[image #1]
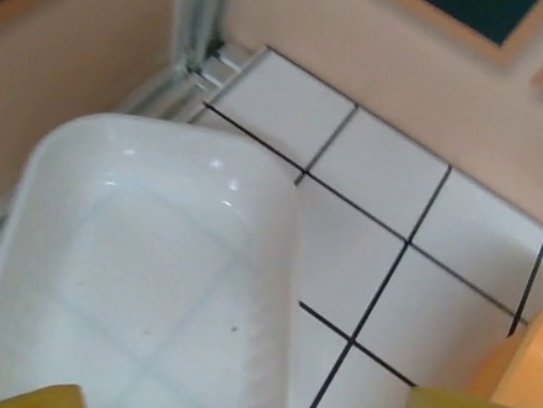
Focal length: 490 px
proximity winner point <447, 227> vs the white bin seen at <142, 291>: the white bin seen at <142, 291>
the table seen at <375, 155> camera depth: 433 millimeters
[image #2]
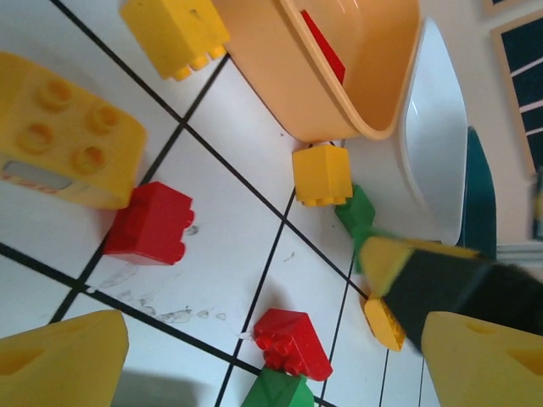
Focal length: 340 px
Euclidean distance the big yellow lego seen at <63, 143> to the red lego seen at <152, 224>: 44 millimeters
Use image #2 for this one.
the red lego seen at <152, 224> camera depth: 136 millimeters
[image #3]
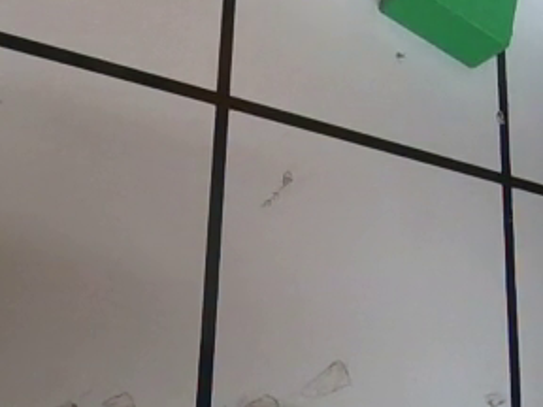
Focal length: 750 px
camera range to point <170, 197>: 185 millimeters
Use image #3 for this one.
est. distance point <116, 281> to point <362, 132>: 89 millimeters
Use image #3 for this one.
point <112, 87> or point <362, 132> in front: point <112, 87>
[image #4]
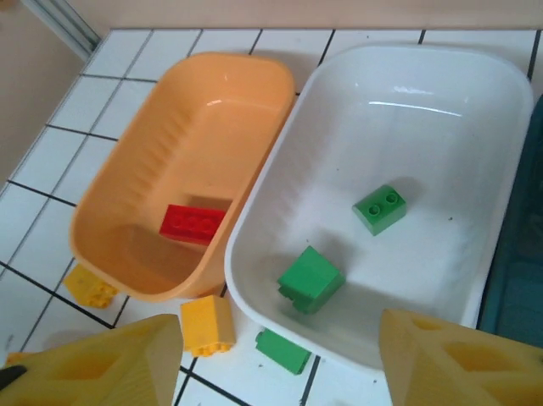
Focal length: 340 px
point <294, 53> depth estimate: 399 millimeters
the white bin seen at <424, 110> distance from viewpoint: 305 millimeters
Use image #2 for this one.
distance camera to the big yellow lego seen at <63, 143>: 109 millimeters
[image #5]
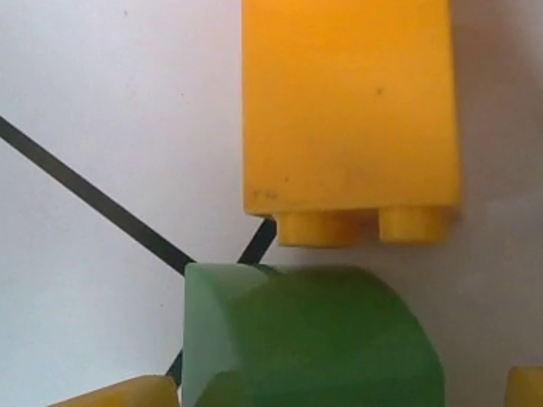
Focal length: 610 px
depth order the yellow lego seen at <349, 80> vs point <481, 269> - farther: point <481, 269>
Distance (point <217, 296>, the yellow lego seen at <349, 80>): 39 millimeters
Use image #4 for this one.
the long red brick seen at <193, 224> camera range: 319 millimeters
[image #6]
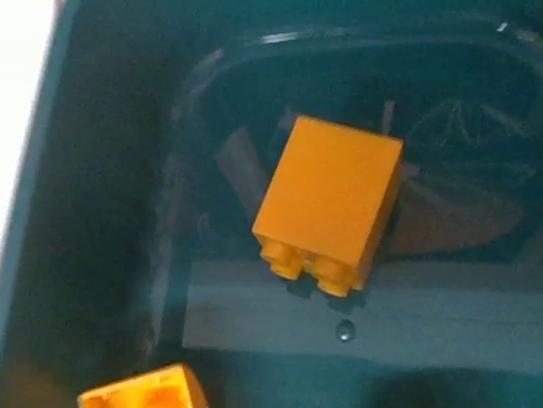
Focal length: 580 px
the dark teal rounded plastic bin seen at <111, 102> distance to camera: 183 millimeters
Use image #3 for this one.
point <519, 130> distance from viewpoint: 256 millimeters
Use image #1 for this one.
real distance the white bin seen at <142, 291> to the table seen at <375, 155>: 233 millimeters
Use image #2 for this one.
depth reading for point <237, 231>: 211 millimeters
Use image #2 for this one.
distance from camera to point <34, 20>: 141 millimeters
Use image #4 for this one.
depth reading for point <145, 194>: 372 millimeters
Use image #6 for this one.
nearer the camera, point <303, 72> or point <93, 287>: point <93, 287>
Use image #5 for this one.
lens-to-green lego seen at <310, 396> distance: 78 millimeters
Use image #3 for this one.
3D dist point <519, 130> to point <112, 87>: 139 millimeters
